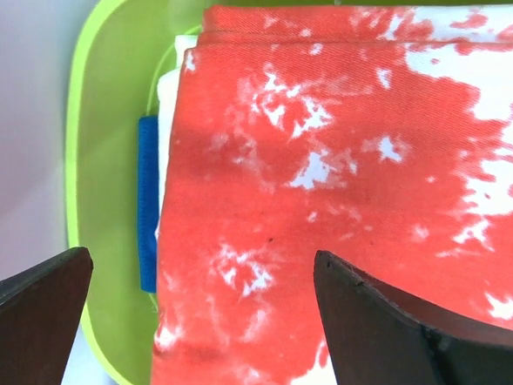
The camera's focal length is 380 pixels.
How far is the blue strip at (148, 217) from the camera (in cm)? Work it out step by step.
Actual size ≈ 13.5 cm
Edges: (148, 117), (148, 292)
Size in pixels = 292 − 117 = 175 px
Distance = focal length × actual size ÷ size in pixels = 380 × 13.5 ÷ 175 = 29.3 cm
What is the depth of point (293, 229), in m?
0.206
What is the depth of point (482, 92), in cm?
15.6
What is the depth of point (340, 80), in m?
0.175
